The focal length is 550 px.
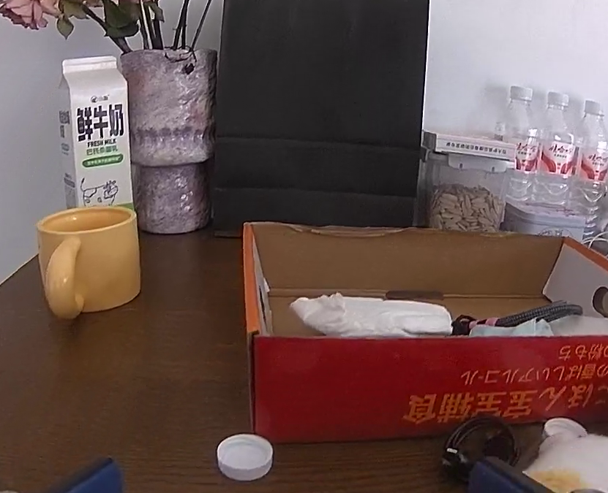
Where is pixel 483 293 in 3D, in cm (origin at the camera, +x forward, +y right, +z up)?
(52.8, 18.0, -4.4)

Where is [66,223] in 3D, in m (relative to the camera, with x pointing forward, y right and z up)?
(0.497, -0.229, 0.028)

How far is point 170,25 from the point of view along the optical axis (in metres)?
0.709

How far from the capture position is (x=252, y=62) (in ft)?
2.104

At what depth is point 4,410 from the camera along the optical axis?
0.310 m

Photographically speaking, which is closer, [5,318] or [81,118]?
[5,318]

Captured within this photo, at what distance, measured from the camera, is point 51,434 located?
0.292m

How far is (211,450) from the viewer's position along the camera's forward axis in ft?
0.953

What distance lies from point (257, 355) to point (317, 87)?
45.2 cm

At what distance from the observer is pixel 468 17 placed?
28.34 inches

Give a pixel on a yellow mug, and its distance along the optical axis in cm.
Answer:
(92, 268), 44.5 cm

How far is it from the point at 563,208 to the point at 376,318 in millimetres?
499

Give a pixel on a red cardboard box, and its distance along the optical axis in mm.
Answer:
[476,385], 294 mm

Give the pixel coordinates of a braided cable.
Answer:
(520, 315)

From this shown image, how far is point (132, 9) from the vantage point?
0.594 m

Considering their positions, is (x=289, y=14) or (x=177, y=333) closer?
(x=177, y=333)

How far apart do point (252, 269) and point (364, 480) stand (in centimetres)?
16.1

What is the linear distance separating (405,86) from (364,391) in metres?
0.457

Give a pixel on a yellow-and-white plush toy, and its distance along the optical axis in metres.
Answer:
(586, 469), 0.193 metres

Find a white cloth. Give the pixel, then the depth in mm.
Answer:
(374,315), 359 mm

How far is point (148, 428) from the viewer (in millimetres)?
306
